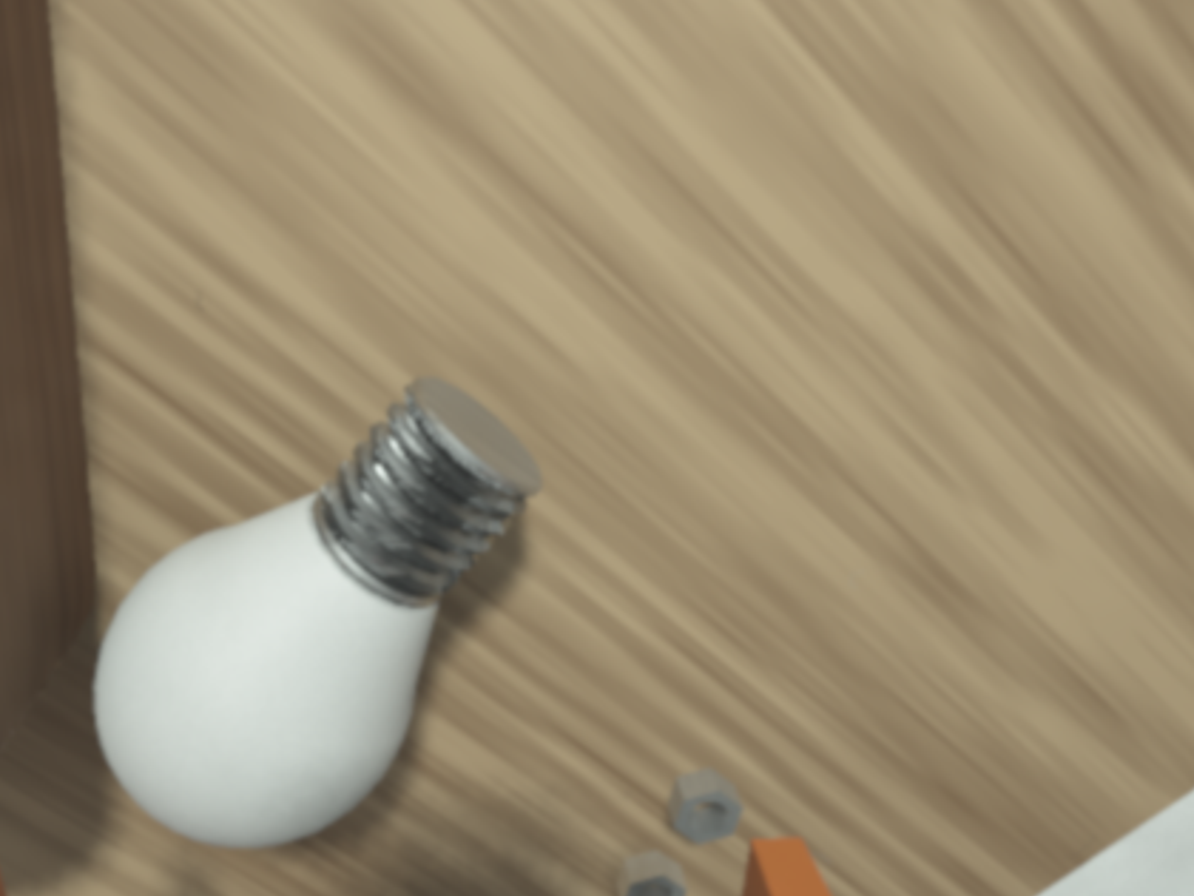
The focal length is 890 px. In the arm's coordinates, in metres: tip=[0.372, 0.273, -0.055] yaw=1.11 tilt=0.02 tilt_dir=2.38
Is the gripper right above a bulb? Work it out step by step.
Bulb: pixel (305, 630)
Where the gripper would land: (395, 684)
Offset right in the image ≈ -0.012 m
Offset up in the image ≈ 0.012 m
Image right, in the arm's axes = (cos(yaw), sin(yaw)) = (cos(1.11), sin(1.11)) = (0.445, 0.896)
Image up, in the arm's axes = (-sin(yaw), cos(yaw)) = (-0.896, 0.445)
Move = offset right · image right + offset up · image up = -0.012 · (0.445, 0.896) + 0.012 · (-0.896, 0.445) = (-0.016, -0.005) m
Goal = tip + move = (0.372, 0.273) + (-0.016, -0.005) = (0.356, 0.268) m
Distance to move = √((-0.016)² + (-0.005)²) = 0.017 m
Lined up (within 0.02 m)? 0.017 < 0.02, so yes
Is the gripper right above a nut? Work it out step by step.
Nut: pixel (712, 814)
Where the gripper would land: (395, 684)
Offset right in the image ≈ 0.064 m
Offset up in the image ≈ -0.063 m
Image right, in the arm's axes = (cos(yaw), sin(yaw)) = (cos(1.11), sin(1.11)) = (0.445, 0.896)
Image up, in the arm's axes = (-sin(yaw), cos(yaw)) = (-0.896, 0.445)
Move = offset right · image right + offset up · image up = 0.064 · (0.445, 0.896) + (-0.063) · (-0.896, 0.445) = (0.085, 0.029) m
Goal = tip + move = (0.372, 0.273) + (0.085, 0.029) = (0.457, 0.302) m
Distance to move = √(0.085² + 0.029²) = 0.090 m
Lined up (within 0.02 m)? 0.090 ≥ 0.02, so no
